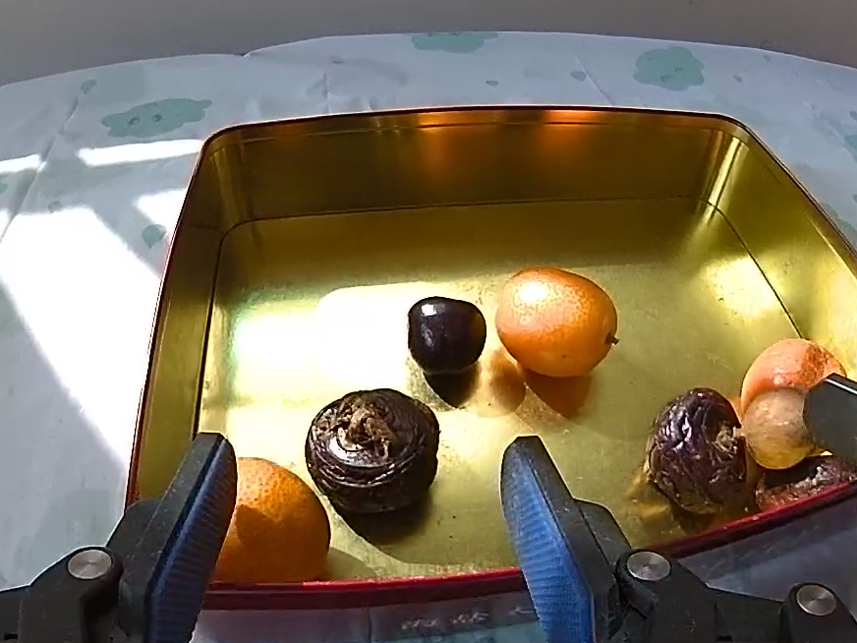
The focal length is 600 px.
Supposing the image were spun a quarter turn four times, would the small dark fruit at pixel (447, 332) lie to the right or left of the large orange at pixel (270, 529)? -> Right.
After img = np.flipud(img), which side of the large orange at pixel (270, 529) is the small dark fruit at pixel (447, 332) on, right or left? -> Right.
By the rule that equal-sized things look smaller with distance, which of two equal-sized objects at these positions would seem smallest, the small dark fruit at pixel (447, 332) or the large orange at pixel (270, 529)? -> The small dark fruit.
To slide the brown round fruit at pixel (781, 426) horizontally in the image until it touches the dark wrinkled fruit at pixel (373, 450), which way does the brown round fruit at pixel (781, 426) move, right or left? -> Left.
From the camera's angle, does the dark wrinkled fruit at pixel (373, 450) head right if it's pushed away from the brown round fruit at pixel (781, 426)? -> No.
